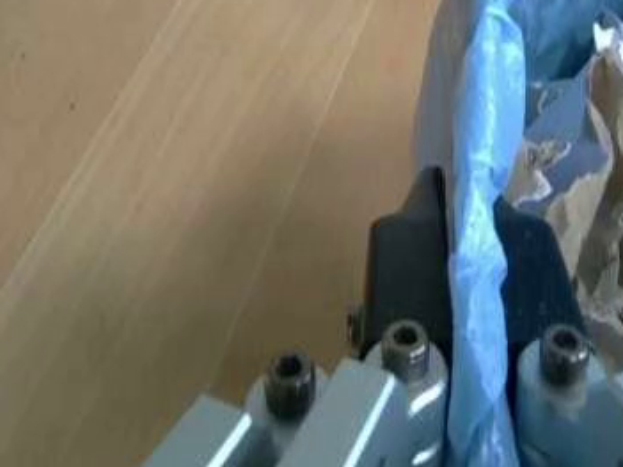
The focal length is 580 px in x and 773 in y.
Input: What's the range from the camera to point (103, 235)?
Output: The camera is 0.428 m from point (103, 235).
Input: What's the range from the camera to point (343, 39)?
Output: The camera is 0.499 m from point (343, 39).
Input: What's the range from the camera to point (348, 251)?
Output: The camera is 0.436 m from point (348, 251).
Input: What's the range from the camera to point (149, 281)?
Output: The camera is 0.420 m from point (149, 281).
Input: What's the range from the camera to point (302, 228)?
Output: The camera is 0.440 m from point (302, 228).
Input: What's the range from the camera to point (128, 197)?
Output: The camera is 0.439 m from point (128, 197).
